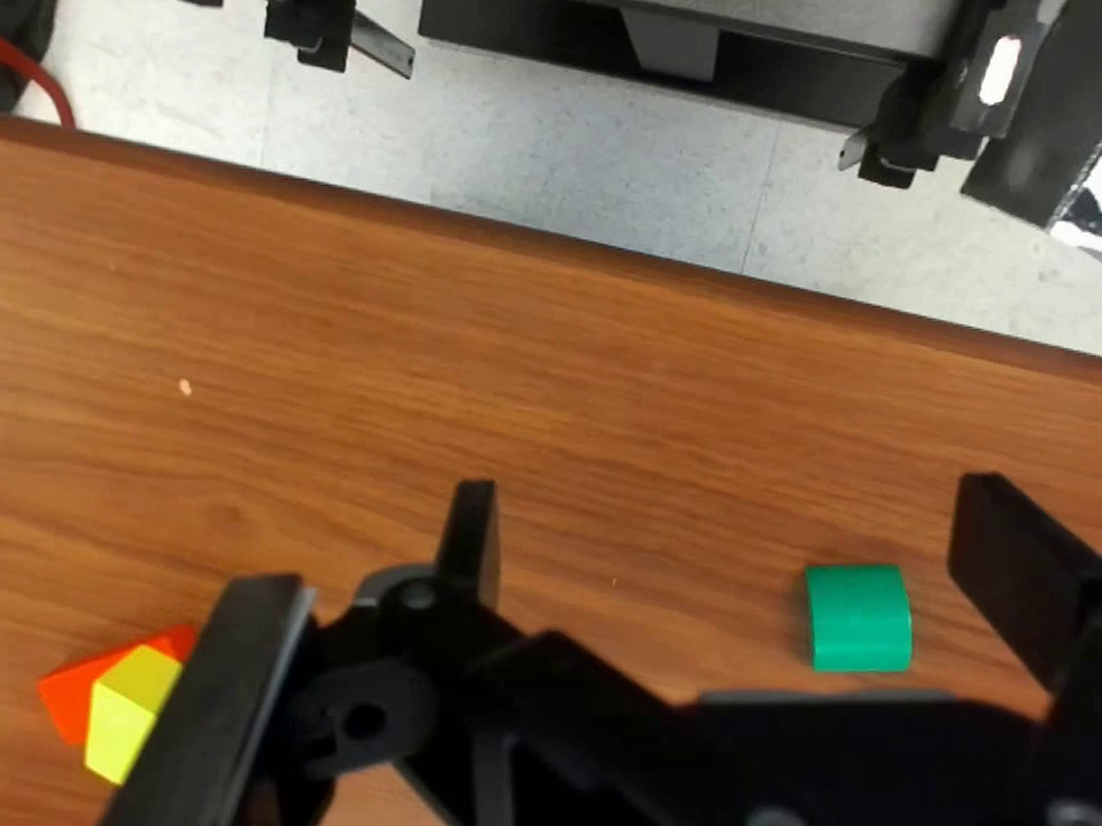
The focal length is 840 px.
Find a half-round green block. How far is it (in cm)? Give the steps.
Position in the image: (859, 594)
Edges: (859, 566), (859, 671)
Span in pixels = 671 - 566 = 105 px
Physical span ≈ 3.6 cm
Depth = focal length × physical span / span in pixels = 840 × 3.6 / 105 = 28.8 cm
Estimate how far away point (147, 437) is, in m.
0.304
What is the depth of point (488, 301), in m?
0.281
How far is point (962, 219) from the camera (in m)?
1.014
